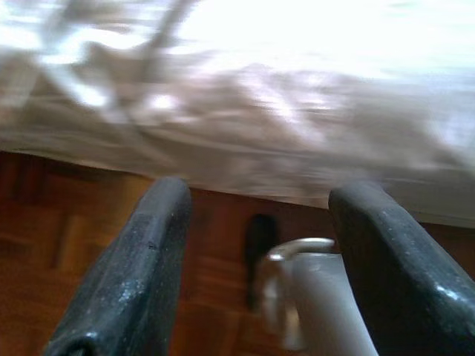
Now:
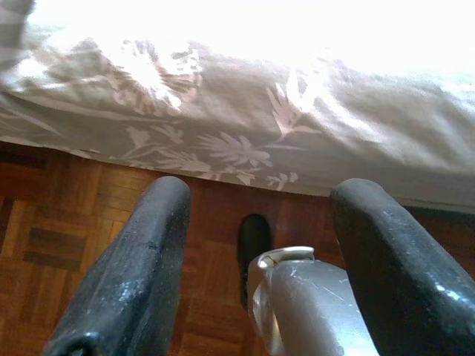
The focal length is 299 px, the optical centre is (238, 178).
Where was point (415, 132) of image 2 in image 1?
out of view
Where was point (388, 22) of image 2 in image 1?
out of view
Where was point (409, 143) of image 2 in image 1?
out of view
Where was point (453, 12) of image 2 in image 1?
out of view
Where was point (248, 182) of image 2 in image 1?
hidden
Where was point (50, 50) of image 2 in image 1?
[182, 85]
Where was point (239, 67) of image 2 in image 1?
[384, 101]
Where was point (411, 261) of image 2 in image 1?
on the gripper
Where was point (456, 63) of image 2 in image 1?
out of view
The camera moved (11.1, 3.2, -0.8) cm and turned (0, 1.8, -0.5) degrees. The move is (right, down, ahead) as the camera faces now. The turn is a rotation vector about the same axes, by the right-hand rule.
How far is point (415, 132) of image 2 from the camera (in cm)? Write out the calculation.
Match in image 1: out of view, so can't triangulate
Depth ≈ 25.2 cm
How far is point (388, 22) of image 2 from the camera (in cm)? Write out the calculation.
Match in image 1: out of view, so can't triangulate
Depth ≈ 24.6 cm
